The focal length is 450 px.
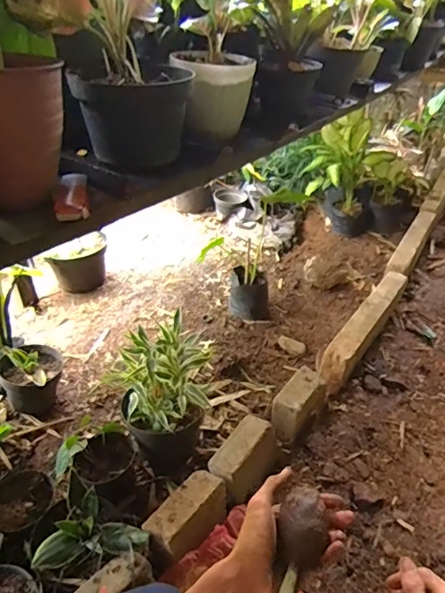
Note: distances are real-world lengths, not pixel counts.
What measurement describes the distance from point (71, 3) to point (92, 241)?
46.49 inches

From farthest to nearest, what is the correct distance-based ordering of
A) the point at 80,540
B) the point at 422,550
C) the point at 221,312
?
the point at 221,312 > the point at 422,550 > the point at 80,540

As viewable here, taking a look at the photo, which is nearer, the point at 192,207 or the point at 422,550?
the point at 422,550

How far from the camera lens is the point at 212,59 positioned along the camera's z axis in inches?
38.87

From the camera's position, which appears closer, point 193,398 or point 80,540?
point 80,540

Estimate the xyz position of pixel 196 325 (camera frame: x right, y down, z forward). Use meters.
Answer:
(-0.094, 0.105, 1.614)

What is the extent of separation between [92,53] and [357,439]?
3.597 ft

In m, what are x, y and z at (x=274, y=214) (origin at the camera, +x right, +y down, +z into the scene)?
(0.256, -0.407, 2.240)

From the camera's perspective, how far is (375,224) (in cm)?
220.6

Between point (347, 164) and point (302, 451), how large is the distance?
1.398 m

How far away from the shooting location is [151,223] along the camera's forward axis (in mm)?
2263

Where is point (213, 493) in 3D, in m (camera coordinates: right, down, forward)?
(-0.019, 0.416, 0.950)

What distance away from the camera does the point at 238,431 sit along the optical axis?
3.557 ft

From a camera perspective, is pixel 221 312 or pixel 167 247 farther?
pixel 167 247

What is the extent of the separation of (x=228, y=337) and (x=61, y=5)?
1140 mm

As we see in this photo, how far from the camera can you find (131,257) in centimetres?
206.3

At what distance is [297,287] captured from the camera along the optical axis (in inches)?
73.15

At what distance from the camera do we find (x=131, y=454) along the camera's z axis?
1.076m

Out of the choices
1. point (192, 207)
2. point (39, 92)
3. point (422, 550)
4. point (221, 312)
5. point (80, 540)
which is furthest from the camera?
point (192, 207)

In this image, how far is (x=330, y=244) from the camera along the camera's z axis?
2167mm

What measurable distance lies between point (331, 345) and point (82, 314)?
3.048 ft

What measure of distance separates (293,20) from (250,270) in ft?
2.623

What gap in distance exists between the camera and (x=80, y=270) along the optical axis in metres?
1.764
